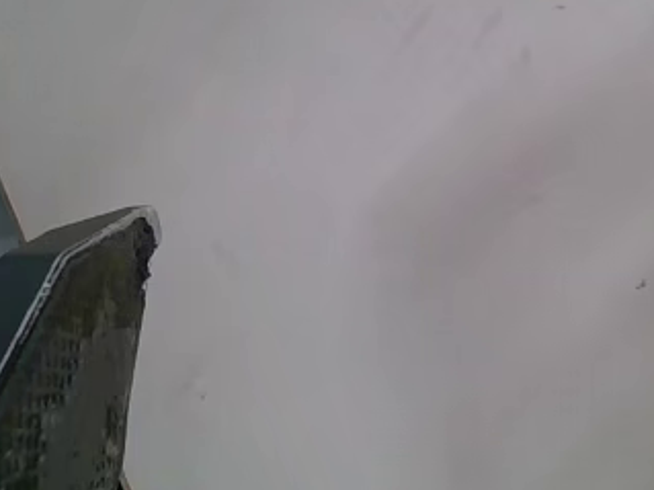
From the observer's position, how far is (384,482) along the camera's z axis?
0.493ft

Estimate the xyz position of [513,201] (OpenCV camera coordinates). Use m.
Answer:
(0.036, -0.008, 0.154)

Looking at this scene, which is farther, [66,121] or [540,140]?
[66,121]

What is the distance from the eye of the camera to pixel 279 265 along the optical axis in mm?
179

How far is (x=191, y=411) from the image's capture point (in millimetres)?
179

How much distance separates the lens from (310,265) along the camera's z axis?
174 mm

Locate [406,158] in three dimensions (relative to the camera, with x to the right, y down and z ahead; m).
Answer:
(0.017, -0.019, 0.171)

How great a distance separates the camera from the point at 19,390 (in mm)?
67

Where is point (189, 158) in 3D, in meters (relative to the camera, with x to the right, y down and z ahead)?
(-0.034, -0.022, 0.204)

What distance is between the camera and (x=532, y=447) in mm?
136

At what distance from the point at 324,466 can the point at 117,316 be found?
0.081 m

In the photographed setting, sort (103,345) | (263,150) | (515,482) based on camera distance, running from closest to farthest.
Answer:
(103,345)
(515,482)
(263,150)

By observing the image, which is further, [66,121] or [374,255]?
[66,121]

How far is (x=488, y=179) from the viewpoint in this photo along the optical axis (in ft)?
0.520

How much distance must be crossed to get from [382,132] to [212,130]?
49 millimetres

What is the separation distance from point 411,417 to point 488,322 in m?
0.023

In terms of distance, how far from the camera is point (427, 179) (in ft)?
0.545

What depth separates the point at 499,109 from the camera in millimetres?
163

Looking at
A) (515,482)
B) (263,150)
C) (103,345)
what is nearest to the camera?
(103,345)

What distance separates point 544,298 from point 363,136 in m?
0.058

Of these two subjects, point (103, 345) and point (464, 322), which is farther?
point (464, 322)

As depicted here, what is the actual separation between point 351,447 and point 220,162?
79mm

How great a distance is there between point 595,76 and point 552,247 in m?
0.036
